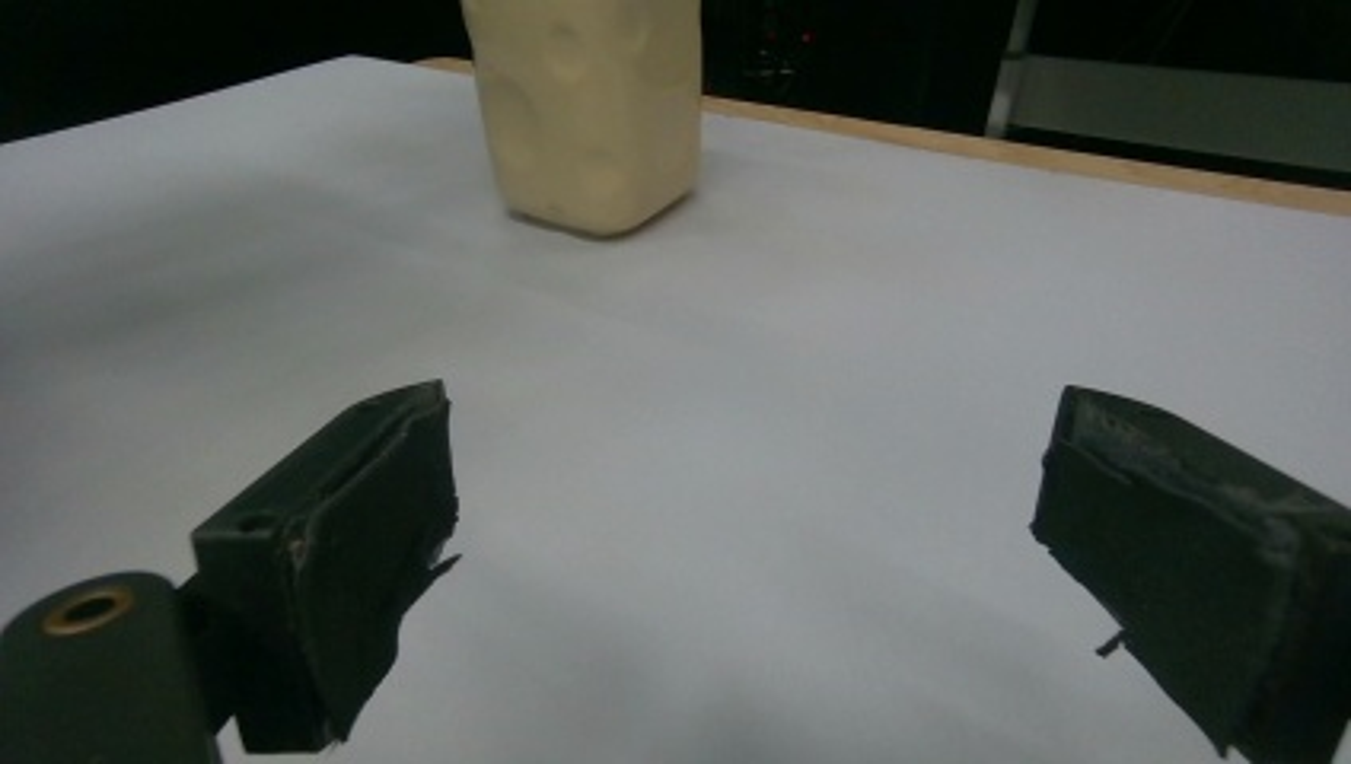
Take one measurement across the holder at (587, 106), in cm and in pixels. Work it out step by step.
True span ≈ 9.8 cm
Edges: (482, 119), (699, 119)
Span in pixels = 699 − 482 = 217 px
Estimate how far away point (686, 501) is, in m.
0.19
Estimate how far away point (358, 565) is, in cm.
6.9
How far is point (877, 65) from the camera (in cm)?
165.0
